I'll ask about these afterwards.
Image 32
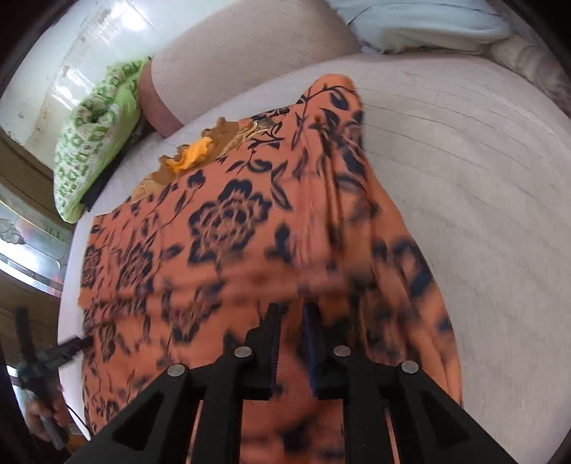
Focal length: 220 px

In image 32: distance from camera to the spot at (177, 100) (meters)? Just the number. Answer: 0.352
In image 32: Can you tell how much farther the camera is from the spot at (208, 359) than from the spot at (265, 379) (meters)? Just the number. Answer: 0.064
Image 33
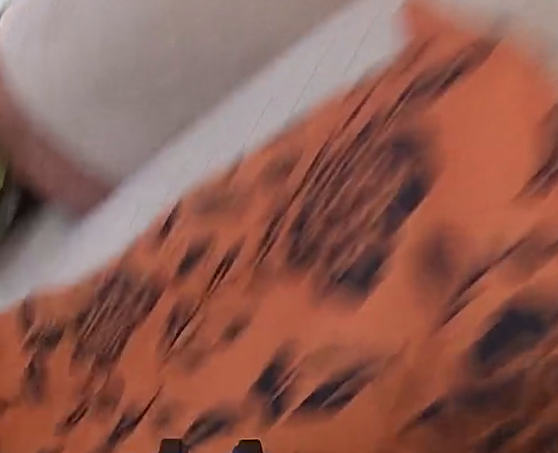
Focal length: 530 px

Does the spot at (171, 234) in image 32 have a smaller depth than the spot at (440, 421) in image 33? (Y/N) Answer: N
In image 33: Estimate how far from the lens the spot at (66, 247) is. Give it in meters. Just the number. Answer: 0.475
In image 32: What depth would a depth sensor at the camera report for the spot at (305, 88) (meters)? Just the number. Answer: 0.252
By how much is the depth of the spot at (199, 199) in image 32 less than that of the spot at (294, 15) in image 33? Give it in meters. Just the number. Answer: 0.213
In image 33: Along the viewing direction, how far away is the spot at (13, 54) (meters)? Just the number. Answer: 0.461
